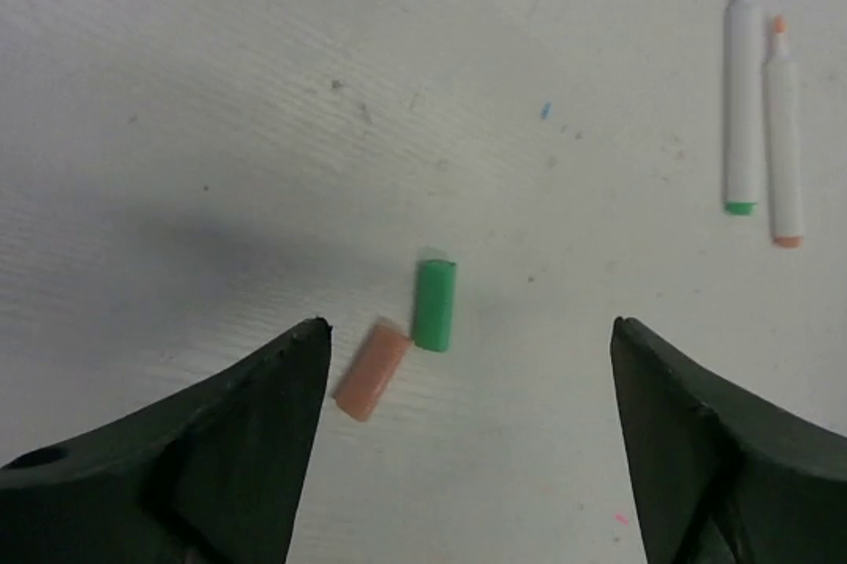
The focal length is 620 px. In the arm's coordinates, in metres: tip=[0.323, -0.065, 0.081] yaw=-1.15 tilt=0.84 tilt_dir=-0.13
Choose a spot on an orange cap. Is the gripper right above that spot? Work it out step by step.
Orange cap: at (373, 368)
Going straight down, the gripper lands at: (384, 275)
Gap right in the image ≈ -0.007 m
Gap up in the image ≈ -0.030 m
Image right, in the arm's axes = (cos(yaw), sin(yaw)) = (cos(-1.15), sin(-1.15)) = (0.408, -0.913)
Image up, in the arm's axes = (-sin(yaw), cos(yaw)) = (0.913, 0.408)
Move = gap right * image right + gap up * image up = -0.007 * (0.408, -0.913) + (-0.030) * (0.913, 0.408) = (-0.030, -0.006) m
Goal = tip + move = (0.323, -0.065) + (-0.030, -0.006) = (0.293, -0.071) m
Distance to move = sqrt((-0.030)^2 + (-0.006)^2) = 0.031 m
Lined up (within 0.02 m)? 0.031 >= 0.02, so no
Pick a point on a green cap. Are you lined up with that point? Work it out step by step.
Green cap: at (434, 303)
Going straight down, the gripper lands at: (384, 275)
Gap right in the image ≈ 0.015 m
Gap up in the image ≈ -0.010 m
Image right, in the arm's axes = (cos(yaw), sin(yaw)) = (cos(-1.15), sin(-1.15)) = (0.408, -0.913)
Image up, in the arm's axes = (-sin(yaw), cos(yaw)) = (0.913, 0.408)
Move = gap right * image right + gap up * image up = 0.015 * (0.408, -0.913) + (-0.010) * (0.913, 0.408) = (-0.003, -0.018) m
Goal = tip + move = (0.323, -0.065) + (-0.003, -0.018) = (0.320, -0.083) m
Distance to move = sqrt((-0.003)^2 + (-0.018)^2) = 0.018 m
Lined up (within 0.02 m)? 0.018 < 0.02, so yes
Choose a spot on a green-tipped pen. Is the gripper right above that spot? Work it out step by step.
Green-tipped pen: at (742, 84)
Going straight down, the gripper lands at: (384, 275)
Gap right in the image ≈ 0.164 m
Gap up in the image ≈ 0.069 m
Image right, in the arm's axes = (cos(yaw), sin(yaw)) = (cos(-1.15), sin(-1.15)) = (0.408, -0.913)
Image up, in the arm's axes = (-sin(yaw), cos(yaw)) = (0.913, 0.408)
Move = gap right * image right + gap up * image up = 0.164 * (0.408, -0.913) + 0.069 * (0.913, 0.408) = (0.130, -0.122) m
Goal = tip + move = (0.323, -0.065) + (0.130, -0.122) = (0.453, -0.187) m
Distance to move = sqrt(0.130^2 + (-0.122)^2) = 0.178 m
Lined up (within 0.02 m)? 0.178 >= 0.02, so no
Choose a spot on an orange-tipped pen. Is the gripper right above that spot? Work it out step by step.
Orange-tipped pen: at (783, 131)
Going straight down, the gripper lands at: (384, 275)
Gap right in the image ≈ 0.194 m
Gap up in the image ≈ 0.049 m
Image right, in the arm's axes = (cos(yaw), sin(yaw)) = (cos(-1.15), sin(-1.15)) = (0.408, -0.913)
Image up, in the arm's axes = (-sin(yaw), cos(yaw)) = (0.913, 0.408)
Move = gap right * image right + gap up * image up = 0.194 * (0.408, -0.913) + 0.049 * (0.913, 0.408) = (0.124, -0.157) m
Goal = tip + move = (0.323, -0.065) + (0.124, -0.157) = (0.447, -0.222) m
Distance to move = sqrt(0.124^2 + (-0.157)^2) = 0.200 m
Lined up (within 0.02 m)? 0.200 >= 0.02, so no
